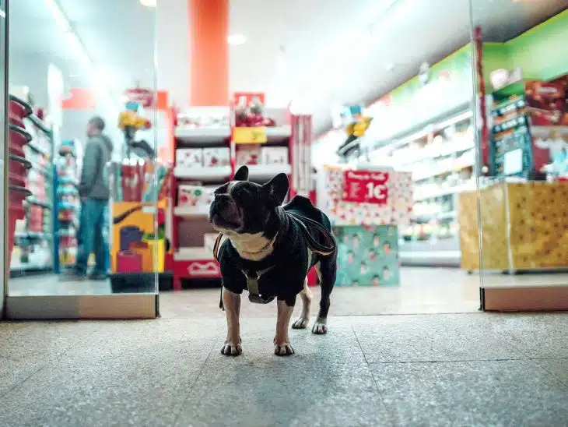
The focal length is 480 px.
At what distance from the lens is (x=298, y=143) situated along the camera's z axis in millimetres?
4508

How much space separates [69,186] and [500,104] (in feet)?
20.6

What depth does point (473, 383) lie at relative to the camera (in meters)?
1.35

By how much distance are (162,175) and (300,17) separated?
342 centimetres

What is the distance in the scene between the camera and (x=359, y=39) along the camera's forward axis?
24.0 feet

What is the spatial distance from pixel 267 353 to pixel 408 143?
8.22m

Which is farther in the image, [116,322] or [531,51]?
[531,51]

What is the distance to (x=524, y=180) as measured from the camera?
4879 mm

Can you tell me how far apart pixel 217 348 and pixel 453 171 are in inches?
273

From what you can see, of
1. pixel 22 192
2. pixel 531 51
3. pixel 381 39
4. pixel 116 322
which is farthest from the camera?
pixel 381 39

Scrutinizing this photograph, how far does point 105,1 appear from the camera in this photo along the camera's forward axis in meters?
3.50

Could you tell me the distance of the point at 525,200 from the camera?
489 cm

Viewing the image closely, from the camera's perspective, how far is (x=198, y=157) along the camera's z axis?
4539 millimetres

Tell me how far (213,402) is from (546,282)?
2.42 m

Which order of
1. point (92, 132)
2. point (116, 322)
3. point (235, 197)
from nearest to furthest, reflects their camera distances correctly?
point (235, 197) < point (116, 322) < point (92, 132)

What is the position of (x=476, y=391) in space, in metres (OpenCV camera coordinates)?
(0.52, 0.48, 1.28)

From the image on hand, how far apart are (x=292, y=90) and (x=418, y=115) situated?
2869 mm

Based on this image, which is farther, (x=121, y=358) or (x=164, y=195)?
(x=164, y=195)

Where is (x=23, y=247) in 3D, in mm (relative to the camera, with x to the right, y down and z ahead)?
(-2421, 315, 4438)

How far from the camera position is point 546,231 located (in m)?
4.52

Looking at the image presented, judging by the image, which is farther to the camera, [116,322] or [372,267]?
[372,267]

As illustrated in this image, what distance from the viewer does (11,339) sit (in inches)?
82.5

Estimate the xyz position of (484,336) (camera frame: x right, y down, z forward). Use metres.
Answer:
(0.83, 0.51, 1.97)
